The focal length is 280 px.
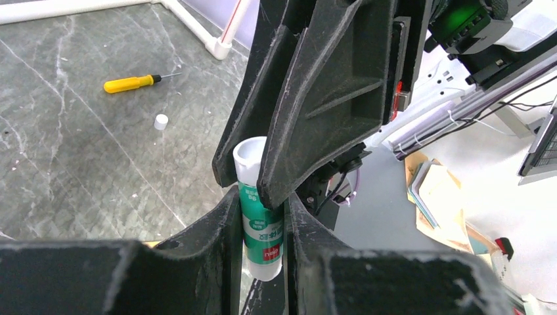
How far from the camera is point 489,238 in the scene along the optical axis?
132.3 centimetres

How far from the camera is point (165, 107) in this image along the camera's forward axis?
1.712ft

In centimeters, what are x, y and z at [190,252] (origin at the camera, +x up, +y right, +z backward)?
(-2.2, -2.1, -6.8)

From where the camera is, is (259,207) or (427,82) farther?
(427,82)

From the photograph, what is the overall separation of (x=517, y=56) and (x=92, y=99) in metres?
0.632

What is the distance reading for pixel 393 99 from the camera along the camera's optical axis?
136 millimetres

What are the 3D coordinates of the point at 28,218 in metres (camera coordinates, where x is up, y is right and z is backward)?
(-0.073, -0.306, -0.344)

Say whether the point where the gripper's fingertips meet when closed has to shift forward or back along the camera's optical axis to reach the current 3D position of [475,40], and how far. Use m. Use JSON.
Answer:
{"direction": "forward", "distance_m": 0.062}

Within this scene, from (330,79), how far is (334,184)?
0.561m

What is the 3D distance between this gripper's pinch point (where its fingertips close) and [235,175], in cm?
3.4

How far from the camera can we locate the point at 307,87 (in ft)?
0.333

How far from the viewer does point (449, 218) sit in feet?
2.665

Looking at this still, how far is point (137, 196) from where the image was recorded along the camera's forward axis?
0.422m

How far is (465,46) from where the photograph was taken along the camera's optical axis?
216 mm

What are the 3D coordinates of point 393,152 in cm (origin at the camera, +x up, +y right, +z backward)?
(2.0, 35.0, -85.8)

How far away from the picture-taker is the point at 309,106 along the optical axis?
0.359 feet

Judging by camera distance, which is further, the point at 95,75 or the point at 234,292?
the point at 95,75

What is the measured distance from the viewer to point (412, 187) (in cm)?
79.5

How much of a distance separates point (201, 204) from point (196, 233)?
1.311ft

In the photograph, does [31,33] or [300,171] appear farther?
[31,33]

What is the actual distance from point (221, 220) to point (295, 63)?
0.203ft

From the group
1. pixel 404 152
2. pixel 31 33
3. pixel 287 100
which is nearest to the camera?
pixel 287 100

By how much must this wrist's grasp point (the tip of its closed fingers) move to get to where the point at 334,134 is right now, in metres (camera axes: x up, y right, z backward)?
(0.029, 0.033, 0.016)

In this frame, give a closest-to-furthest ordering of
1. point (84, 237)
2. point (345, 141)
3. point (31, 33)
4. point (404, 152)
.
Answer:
1. point (345, 141)
2. point (84, 237)
3. point (31, 33)
4. point (404, 152)

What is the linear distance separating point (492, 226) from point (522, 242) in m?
0.208

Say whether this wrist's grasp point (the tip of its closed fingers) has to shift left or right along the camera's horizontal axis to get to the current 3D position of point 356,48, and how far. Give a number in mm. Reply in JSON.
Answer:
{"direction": "right", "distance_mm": 41}

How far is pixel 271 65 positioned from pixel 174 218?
380mm
